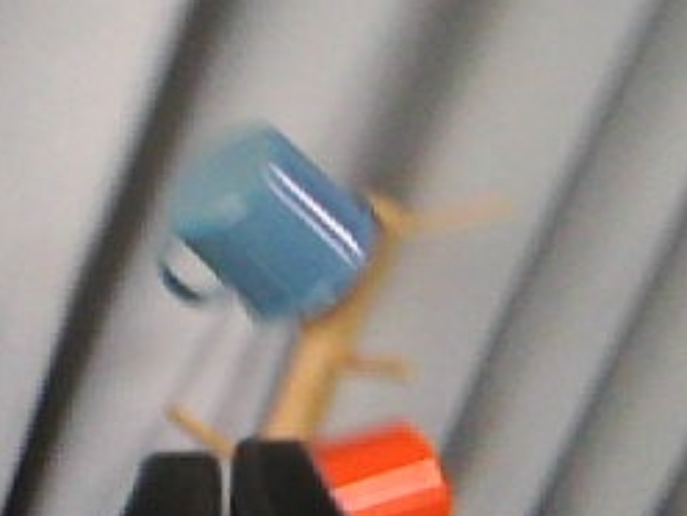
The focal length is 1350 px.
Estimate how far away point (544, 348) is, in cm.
85.2
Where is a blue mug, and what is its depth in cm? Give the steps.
Location: (281, 237)
Edge pixels: (220, 289), (316, 167)
Size in the image = sqrt((316 - 220)^2 + (289 - 167)^2) = 155 px
Real size: about 7.3 cm
Depth = focal length * real size / size in the image = 1350 * 7.3 / 155 = 63.6 cm
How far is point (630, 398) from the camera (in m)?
0.909
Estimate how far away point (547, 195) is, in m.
0.803
